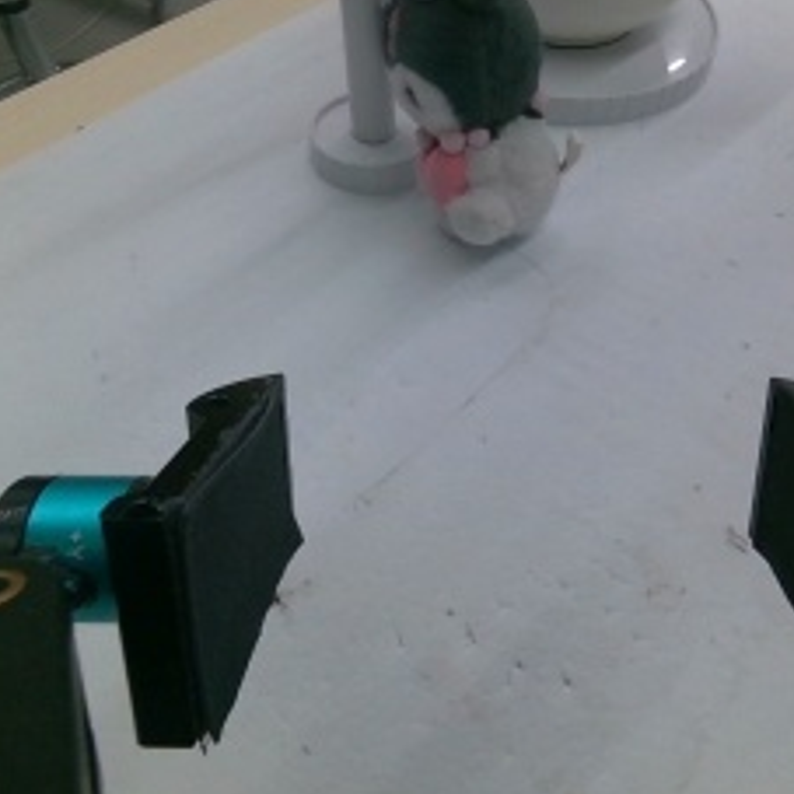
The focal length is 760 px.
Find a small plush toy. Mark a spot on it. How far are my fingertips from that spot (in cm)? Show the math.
Where the fingertips would meet: pixel (516, 442), depth ≈ 11.4 cm
Small plush toy: pixel (463, 40), depth ≈ 25.4 cm
Forward = object depth − fingertip depth = 25.4 − 11.4 = 14.0 cm
Right of the fingertips ≈ -0.6 cm
Down from the fingertips ≈ -12.6 cm
Distance = √(forward² + right² + down²) = √(14.0² + (-0.6)² + (-12.6)²) = 18.8 cm
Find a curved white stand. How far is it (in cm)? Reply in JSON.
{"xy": [617, 82], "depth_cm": 36.8}
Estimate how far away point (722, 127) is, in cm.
37.2
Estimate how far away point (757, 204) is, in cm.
33.9
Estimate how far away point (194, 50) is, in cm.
42.7
